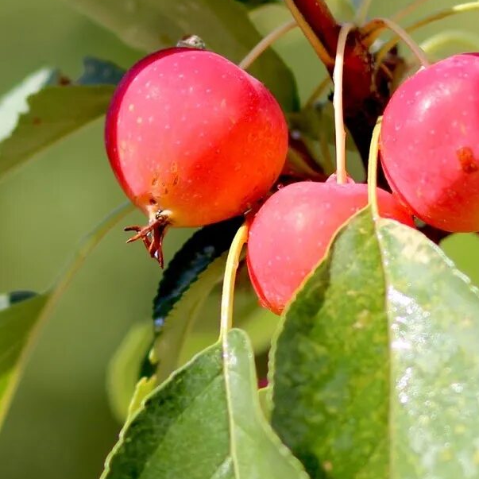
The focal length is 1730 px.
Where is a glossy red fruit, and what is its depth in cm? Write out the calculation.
Pixel: (193, 141)
Edge pixels: (162, 261), (206, 52)
Apparent span = √((206 - 162)² + (261 - 52)²) = 214 px
Actual span ≈ 3.2 cm
Depth = focal length · actual span / apparent span = 1730 · 3.2 / 214 = 25.9 cm
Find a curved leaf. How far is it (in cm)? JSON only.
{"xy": [393, 406], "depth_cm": 21.9}
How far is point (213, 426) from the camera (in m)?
0.241
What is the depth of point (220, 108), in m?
0.254
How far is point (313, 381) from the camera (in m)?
0.221
